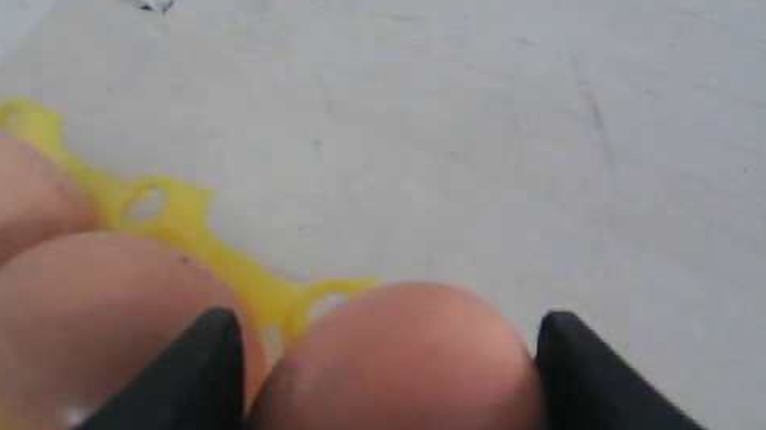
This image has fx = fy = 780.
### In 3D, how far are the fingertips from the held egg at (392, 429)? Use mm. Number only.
29

